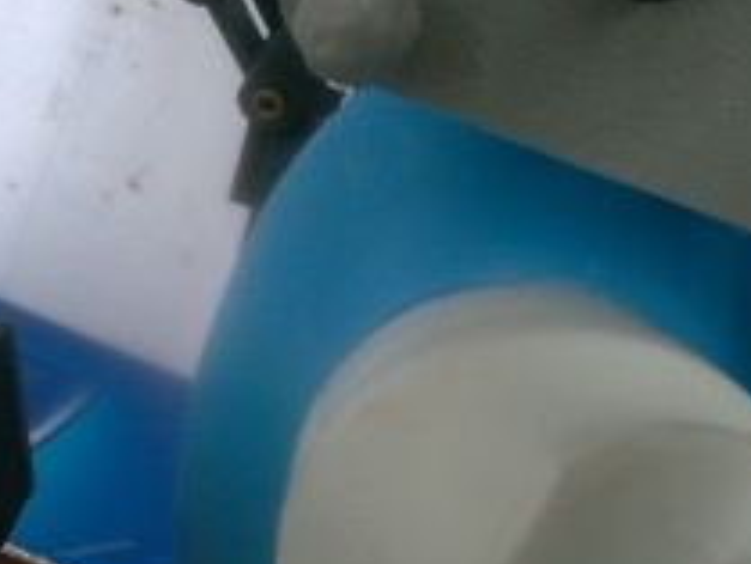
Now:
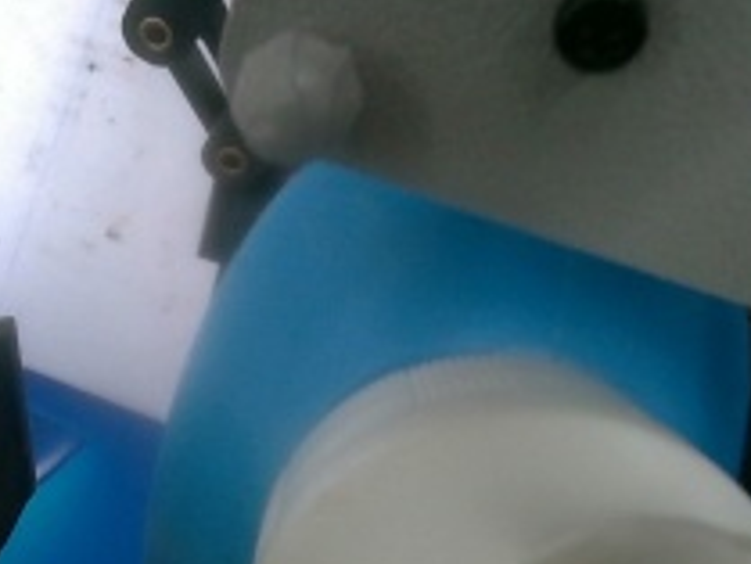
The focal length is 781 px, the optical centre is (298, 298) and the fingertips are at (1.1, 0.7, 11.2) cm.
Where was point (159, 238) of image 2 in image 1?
[182, 189]
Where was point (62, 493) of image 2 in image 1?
[82, 442]
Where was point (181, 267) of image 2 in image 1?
[203, 219]
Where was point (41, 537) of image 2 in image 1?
[62, 483]
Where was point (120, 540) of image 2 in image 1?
[140, 490]
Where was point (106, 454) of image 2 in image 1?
[124, 407]
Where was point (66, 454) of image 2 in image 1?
[85, 404]
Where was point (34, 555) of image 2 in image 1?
[55, 501]
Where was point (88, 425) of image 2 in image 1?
[105, 377]
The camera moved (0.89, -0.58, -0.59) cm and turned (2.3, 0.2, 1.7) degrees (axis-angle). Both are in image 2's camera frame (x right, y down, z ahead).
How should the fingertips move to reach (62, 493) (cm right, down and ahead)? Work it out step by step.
In image 1: (82, 442)
Lens distortion: small
With the camera's turn undone = (82, 442) rotated by (-2.3, -0.2, -1.7) degrees = (82, 481)
Parallax in x = 82 - 62 = 20 px
Pixels from centre = 82 - 298 = -216 px
Depth = (focal length · move right - pixels from centre · move ahead) / parallax = (781 · 0.89 - (-216) · (-0.59)) / 20 = (695.09 - 127.44) / 20 = 567.65 / 20 = 28.4 cm
Right of the camera = (x - centre x) · depth / focal length = (62 - 298) · 28.4 / 781 = -8.6 cm
Down from the camera = (y - centre y) · depth / focal length = (493 - 298) · 28.4 / 781 = 7.1 cm
Offset = (right, down, depth) - fingertips = (-8.6, 7.1, 28.4) - (1.1, 0.7, 11.2) = (-9.7, 6.4, 17.2) cm
Would the fingertips close on that exact spot? no
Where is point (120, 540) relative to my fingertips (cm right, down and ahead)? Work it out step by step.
In image 1: (140, 490)
Lens distortion: small
With the camera's turn undone = (140, 490) rotated by (-2.3, -0.2, -1.7) degrees = (142, 528)
Parallax in x = 142 - 120 = 22 px
Pixels from centre = 142 - 298 = -156 px
Depth = (focal length · move right - pixels from centre · move ahead) / parallax = (781 · 0.89 - (-156) · (-0.59)) / 22 = (695.09 - 92.04) / 22 = 603.05 / 22 = 27.4 cm
Right of the camera = (x - centre x) · depth / focal length = (120 - 298) · 27.4 / 781 = -6.2 cm
Down from the camera = (y - centre y) · depth / focal length = (540 - 298) · 27.4 / 781 = 8.5 cm
Offset = (right, down, depth) - fingertips = (-6.2, 8.5, 27.4) - (1.1, 0.7, 11.2) = (-7.3, 7.8, 16.2) cm
Would the fingertips close on that exact spot? no
